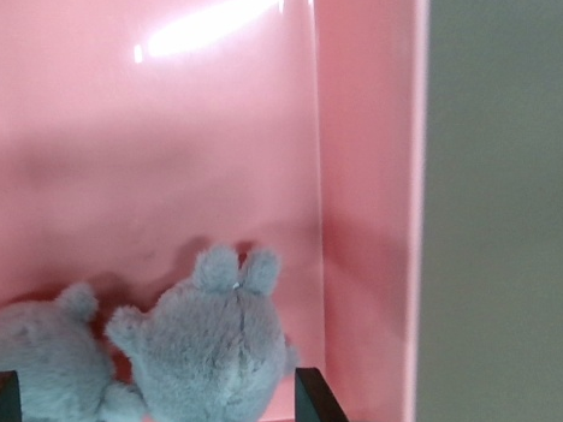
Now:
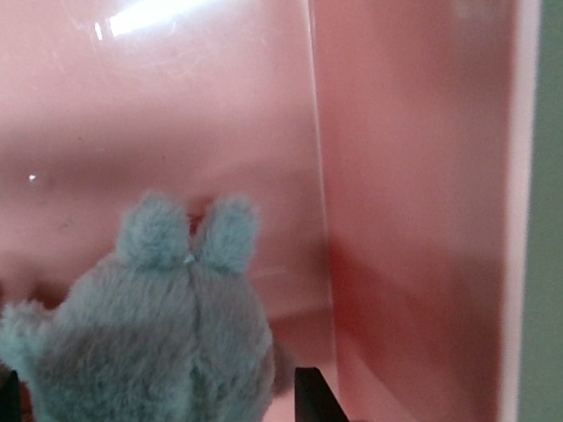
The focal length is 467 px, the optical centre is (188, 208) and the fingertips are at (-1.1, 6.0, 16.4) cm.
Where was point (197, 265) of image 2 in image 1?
[241, 289]
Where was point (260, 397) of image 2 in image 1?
[276, 373]
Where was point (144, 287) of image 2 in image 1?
[211, 303]
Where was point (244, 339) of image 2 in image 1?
[269, 337]
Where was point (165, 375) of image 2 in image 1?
[224, 355]
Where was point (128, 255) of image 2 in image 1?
[201, 282]
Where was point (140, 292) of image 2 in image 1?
[209, 306]
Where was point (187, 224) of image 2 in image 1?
[237, 264]
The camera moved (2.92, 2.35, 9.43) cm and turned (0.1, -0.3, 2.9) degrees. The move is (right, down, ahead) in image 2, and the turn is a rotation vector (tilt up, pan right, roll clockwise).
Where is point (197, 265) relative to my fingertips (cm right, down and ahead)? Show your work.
Same point in image 1: (241, 289)
Lens distortion: small
Without the rotation = (241, 289) rotated by (-0.1, 0.3, -2.9) degrees = (248, 287)
Parallax in x = 248 - 197 = 51 px
Pixels from centre = 248 - 188 = 60 px
Depth = (focal length · move right - pixels from centre · move ahead) / parallax = (467 · 2.92 - 60 · 9.43) / 51 = (1363.64 - 565.8) / 51 = 797.84 / 51 = 15.6 cm
Right of the camera = (x - centre x) · depth / focal length = (197 - 188) · 15.6 / 467 = 0.3 cm
Down from the camera = (y - centre y) · depth / focal length = (265 - 208) · 15.6 / 467 = 1.9 cm
From the fingertips = (right, down, depth) - fingertips = (0.3, 1.9, 15.6) - (-1.1, 6.0, 16.4) = (1.4, -4.1, -0.8) cm
Between the fingers? no
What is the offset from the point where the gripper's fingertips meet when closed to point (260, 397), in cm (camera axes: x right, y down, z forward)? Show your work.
Same point in image 1: (276, 373)
Lens distortion: small
Without the rotation = (276, 373) rotated by (-0.1, 0.3, -2.9) degrees = (287, 369)
Parallax in y = 369 - 397 = -28 px
Pixels from centre = 369 - 208 = 161 px
Depth = (focal length · move down - pixels from centre · move ahead) / parallax = (467 · 2.35 - 161 · 9.43) / (-28) = (1097.45 - 1518.23) / (-28) = -420.78 / (-28) = 15.0 cm
Right of the camera = (x - centre x) · depth / focal length = (260 - 188) · 15.0 / 467 = 2.3 cm
Down from the camera = (y - centre y) · depth / focal length = (397 - 208) · 15.0 / 467 = 6.1 cm
From the fingertips = (right, down, depth) - fingertips = (2.3, 6.1, 15.0) - (-1.1, 6.0, 16.4) = (3.4, 0.1, -1.4) cm
Between the fingers? maybe
